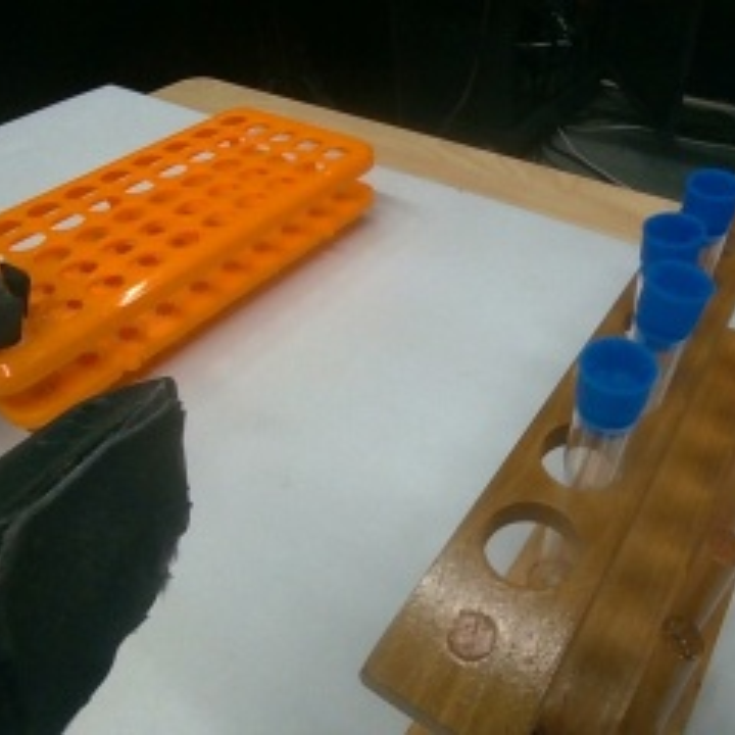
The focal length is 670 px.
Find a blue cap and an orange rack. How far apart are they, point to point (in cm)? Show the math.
Blue cap: at (614, 365), depth ≈ 14.4 cm
Orange rack: at (145, 246), depth ≈ 32.5 cm
Gap in the image plane ≈ 19.1 cm
Depth gap = 32.5 - 14.4 = 18.1 cm
Straight-line distance = sqrt(gap in the image plane^2 + depth gap^2) = sqrt(19.1^2 + 18.1^2) = 26.3 cm
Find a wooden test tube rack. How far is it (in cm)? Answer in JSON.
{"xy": [509, 653], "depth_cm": 13.6}
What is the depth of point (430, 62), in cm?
152.7
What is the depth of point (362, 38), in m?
1.508
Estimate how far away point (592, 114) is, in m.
2.021
